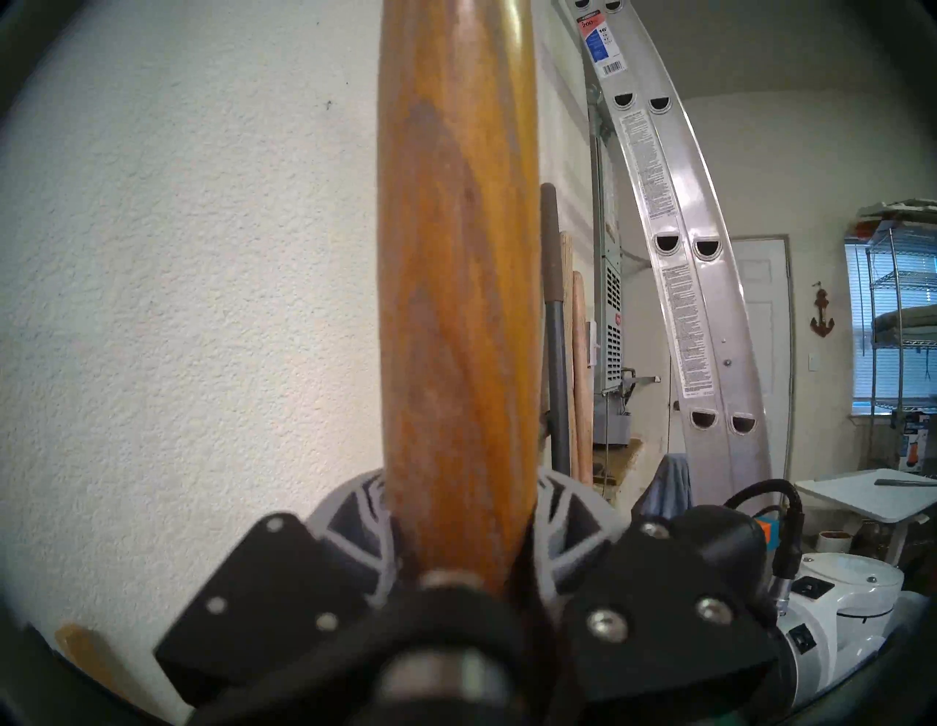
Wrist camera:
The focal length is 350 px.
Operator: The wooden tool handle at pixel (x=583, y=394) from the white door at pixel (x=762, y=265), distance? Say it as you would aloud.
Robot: two thousand four hundred thirty-one millimetres
